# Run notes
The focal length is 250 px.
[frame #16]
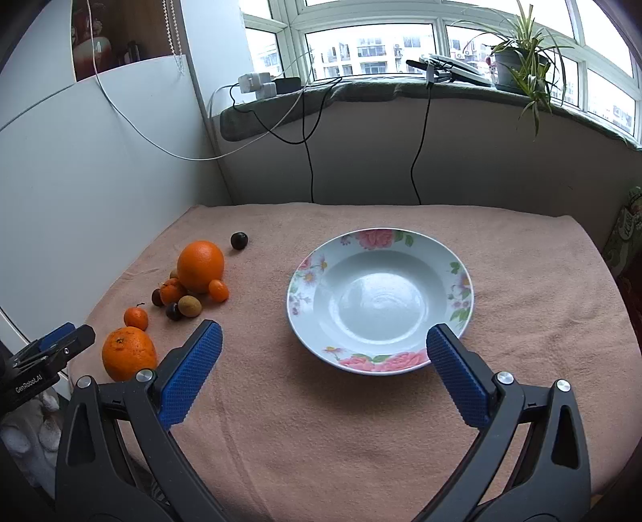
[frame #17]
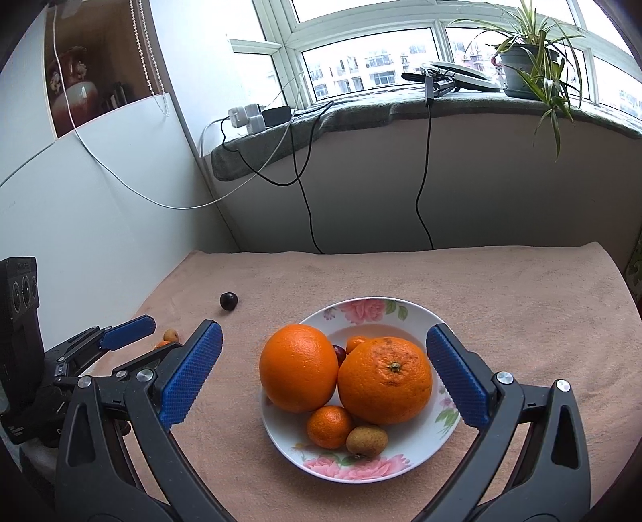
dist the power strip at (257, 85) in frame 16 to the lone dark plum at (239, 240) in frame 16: 15.1 inches
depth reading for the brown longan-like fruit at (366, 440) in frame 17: 5.2 inches
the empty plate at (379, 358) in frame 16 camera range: 7.2 inches
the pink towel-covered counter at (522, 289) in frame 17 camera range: 8.6 inches
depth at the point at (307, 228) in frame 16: 14.8 inches
